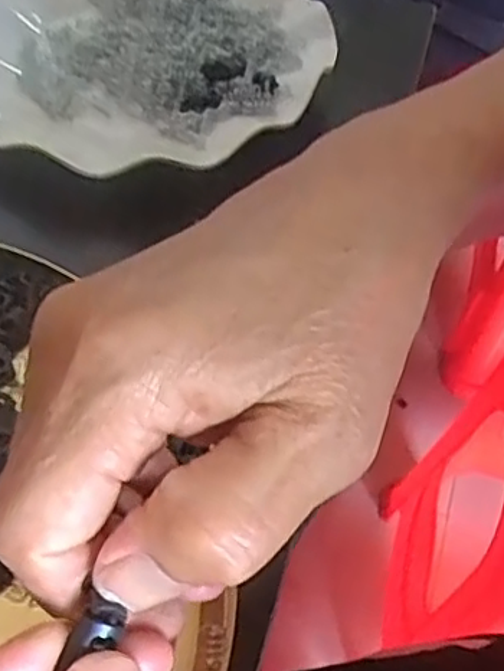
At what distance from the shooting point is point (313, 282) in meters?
0.168

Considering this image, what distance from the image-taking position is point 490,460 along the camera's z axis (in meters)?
0.990

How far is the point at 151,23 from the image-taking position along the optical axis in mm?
428

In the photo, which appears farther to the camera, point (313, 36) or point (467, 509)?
point (467, 509)

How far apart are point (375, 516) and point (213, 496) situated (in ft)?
3.066

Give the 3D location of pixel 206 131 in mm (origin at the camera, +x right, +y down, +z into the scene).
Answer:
(-20, -89, 370)

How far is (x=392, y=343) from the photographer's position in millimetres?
174

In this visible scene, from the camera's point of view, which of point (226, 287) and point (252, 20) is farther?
point (252, 20)

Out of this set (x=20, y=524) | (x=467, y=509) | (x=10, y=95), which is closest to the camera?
(x=20, y=524)

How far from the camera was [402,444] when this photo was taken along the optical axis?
45.05 inches

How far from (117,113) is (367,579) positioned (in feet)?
2.504

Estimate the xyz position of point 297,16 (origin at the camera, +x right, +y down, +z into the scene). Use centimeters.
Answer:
(2.3, -15.5, 41.8)

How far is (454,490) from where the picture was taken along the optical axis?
101.2 centimetres

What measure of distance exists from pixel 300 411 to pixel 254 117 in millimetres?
245

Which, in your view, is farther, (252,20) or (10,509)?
(252,20)

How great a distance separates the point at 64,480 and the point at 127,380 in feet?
0.077

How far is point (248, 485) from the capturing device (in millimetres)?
150

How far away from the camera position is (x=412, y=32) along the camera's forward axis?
46.5 cm

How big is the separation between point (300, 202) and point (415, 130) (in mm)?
37

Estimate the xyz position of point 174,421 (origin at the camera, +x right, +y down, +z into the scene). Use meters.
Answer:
(-0.015, 0.017, 0.158)

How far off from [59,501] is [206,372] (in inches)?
1.52

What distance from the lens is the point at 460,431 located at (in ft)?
2.724

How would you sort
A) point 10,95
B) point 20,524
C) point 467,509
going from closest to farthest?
point 20,524, point 10,95, point 467,509
